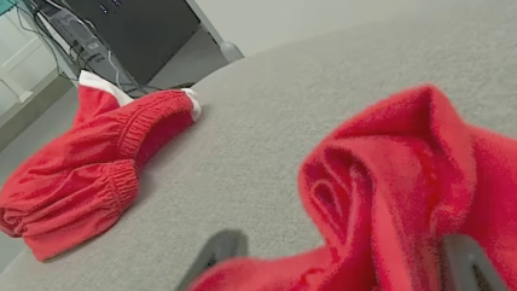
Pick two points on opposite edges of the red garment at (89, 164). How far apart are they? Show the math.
Real size ≈ 13.3 cm
Edges: (28, 245), (140, 98)
Size in the image = √((140 − 28)² + (245 − 98)²) = 185 px
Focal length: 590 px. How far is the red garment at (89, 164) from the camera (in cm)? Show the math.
Distance from the camera = focal length × real size ÷ size in the image = 590 × 13.3 ÷ 185 = 42.4 cm
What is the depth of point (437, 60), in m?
0.34
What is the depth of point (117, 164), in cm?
41.0
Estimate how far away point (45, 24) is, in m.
2.01
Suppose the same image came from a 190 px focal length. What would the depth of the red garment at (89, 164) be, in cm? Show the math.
Distance from the camera = focal length × real size ÷ size in the image = 190 × 13.3 ÷ 185 = 13.7 cm
